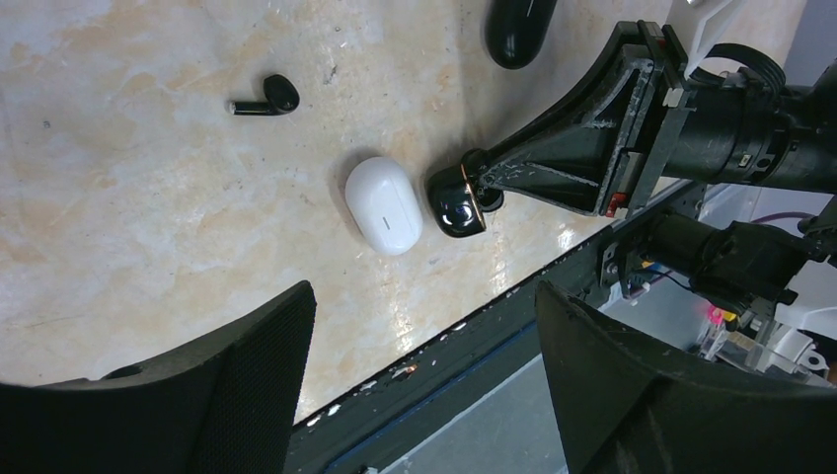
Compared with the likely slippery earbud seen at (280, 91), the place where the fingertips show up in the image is lower.
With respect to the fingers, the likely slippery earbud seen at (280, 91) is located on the left.
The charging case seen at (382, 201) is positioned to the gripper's left.
